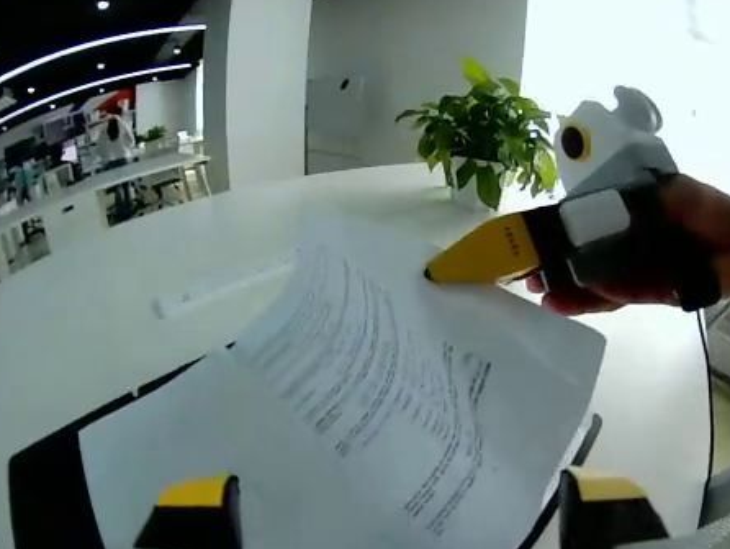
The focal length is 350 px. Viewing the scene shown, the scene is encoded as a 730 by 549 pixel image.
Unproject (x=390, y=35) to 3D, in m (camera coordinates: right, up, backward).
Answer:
(0.162, 2.178, -2.575)

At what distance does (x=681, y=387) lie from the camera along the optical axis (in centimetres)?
25.6

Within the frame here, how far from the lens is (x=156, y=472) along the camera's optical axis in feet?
0.632

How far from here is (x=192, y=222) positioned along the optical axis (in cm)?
72.3

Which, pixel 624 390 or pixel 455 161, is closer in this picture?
pixel 624 390

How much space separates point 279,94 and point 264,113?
210 millimetres

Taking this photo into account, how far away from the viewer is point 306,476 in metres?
0.198

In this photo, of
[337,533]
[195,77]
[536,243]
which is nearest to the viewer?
[536,243]

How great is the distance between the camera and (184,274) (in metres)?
0.488

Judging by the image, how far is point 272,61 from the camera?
7.763 feet

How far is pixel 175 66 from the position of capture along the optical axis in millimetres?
5164

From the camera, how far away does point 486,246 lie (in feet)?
0.476

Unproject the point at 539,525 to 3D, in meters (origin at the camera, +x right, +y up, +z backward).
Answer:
(0.112, -0.162, -0.160)

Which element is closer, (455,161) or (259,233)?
(259,233)

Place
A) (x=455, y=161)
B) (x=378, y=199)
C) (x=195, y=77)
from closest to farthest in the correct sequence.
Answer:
(x=455, y=161)
(x=378, y=199)
(x=195, y=77)

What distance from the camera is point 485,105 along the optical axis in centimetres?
70.6

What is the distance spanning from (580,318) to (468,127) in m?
0.516

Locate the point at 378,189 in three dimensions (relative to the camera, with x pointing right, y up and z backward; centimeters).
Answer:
(3.6, 24.3, -96.2)

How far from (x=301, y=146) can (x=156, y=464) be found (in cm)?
307.0

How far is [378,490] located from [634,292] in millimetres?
198

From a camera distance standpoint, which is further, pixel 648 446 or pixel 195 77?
pixel 195 77

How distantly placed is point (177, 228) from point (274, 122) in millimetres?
2311

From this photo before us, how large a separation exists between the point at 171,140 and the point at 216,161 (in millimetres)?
2026
